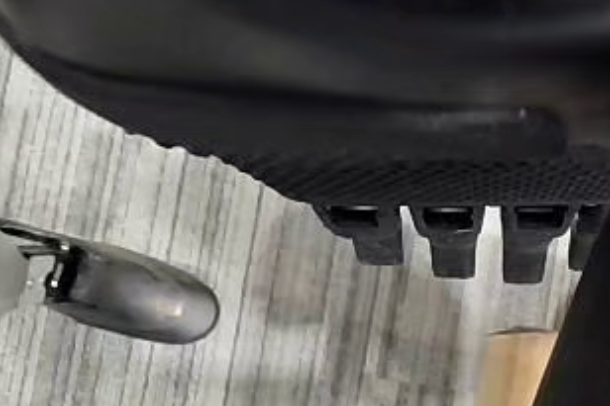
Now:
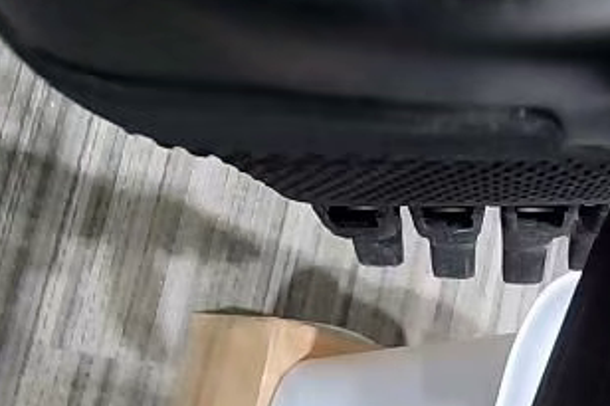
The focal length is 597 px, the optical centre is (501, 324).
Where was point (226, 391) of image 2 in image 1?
out of view
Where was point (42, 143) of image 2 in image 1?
hidden
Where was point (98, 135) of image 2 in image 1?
hidden
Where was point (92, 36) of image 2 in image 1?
on the gripper
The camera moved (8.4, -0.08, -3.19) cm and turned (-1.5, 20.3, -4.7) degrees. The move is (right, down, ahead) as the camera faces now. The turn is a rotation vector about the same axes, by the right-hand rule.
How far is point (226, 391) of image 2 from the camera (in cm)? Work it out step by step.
In image 1: out of view, so can't triangulate
Estimated depth ≈ 53.4 cm
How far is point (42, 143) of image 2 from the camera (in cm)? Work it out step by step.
In image 1: hidden, so can't triangulate
Estimated depth ≈ 53.3 cm
